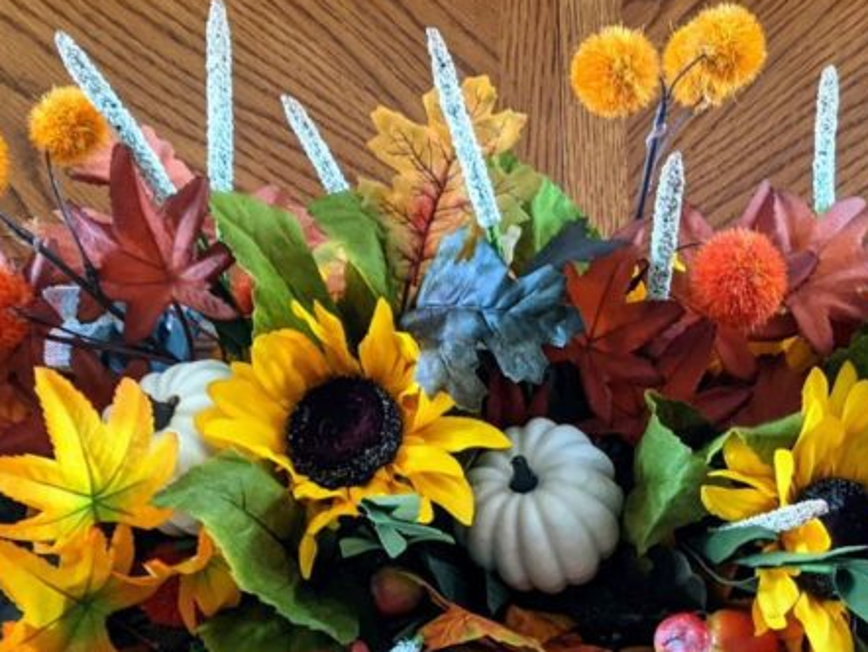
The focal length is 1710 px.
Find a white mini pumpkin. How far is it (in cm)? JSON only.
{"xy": [544, 507], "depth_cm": 73.6}
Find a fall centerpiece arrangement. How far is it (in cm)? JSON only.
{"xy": [527, 523], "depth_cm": 73.8}
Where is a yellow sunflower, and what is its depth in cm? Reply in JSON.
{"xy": [857, 509], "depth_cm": 73.6}
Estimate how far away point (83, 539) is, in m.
0.711
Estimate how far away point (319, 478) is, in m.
0.724
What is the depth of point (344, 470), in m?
0.723
